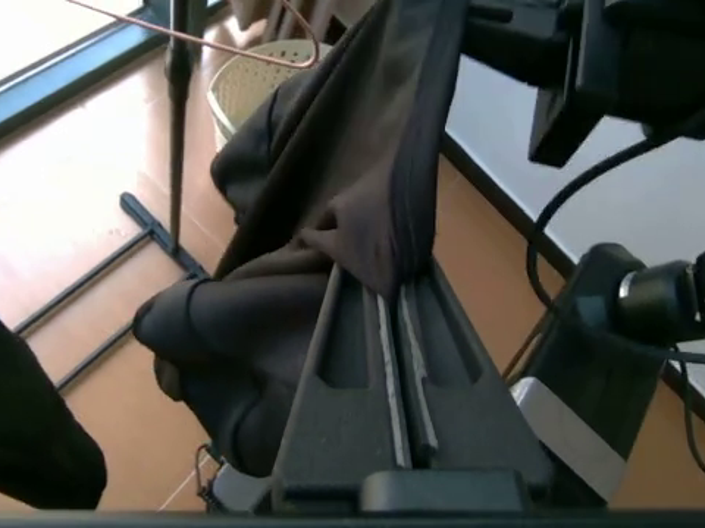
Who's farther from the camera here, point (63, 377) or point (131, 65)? point (131, 65)
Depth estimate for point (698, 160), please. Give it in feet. 4.0 feet
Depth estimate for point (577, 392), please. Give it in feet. 1.7 feet
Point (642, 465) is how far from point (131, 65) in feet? 6.9 feet
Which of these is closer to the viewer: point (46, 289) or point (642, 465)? point (46, 289)
